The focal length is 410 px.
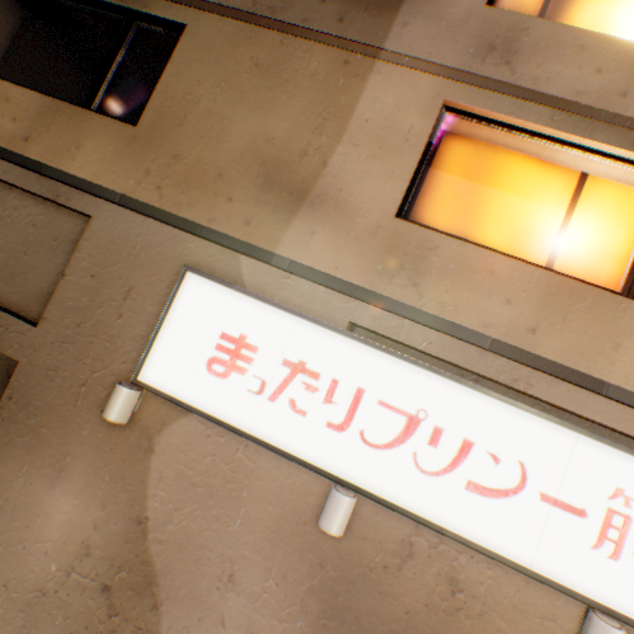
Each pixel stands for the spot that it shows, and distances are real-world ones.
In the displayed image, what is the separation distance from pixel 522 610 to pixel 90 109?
8237mm

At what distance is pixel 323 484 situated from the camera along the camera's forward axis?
14.8ft

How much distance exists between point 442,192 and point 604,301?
2349 millimetres

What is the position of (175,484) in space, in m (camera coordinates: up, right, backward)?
(-1.97, -1.65, -4.75)

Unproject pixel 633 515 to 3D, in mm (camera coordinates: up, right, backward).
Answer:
(-1904, 3032, -3785)

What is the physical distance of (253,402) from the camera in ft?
14.9

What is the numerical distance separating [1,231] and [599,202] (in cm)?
824

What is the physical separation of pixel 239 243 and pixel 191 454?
103 inches

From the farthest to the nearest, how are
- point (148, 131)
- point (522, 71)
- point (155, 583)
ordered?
point (148, 131)
point (522, 71)
point (155, 583)

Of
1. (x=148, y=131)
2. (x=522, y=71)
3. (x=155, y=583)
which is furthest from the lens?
(x=148, y=131)

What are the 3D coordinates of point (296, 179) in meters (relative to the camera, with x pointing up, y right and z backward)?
(1.72, -0.25, -5.18)

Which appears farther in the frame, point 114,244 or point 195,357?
point 114,244

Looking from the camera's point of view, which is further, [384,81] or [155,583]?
[384,81]

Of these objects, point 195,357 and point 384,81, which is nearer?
point 195,357

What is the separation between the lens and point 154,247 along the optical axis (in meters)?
5.33

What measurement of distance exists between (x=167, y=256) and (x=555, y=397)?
4874mm

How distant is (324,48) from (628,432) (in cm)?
582

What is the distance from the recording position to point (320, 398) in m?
4.43

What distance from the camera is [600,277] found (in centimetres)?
497

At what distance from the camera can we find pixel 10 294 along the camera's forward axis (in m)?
5.87

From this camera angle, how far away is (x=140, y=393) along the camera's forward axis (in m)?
4.73

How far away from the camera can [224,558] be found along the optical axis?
4.52 m

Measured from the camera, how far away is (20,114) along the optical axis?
6.03m
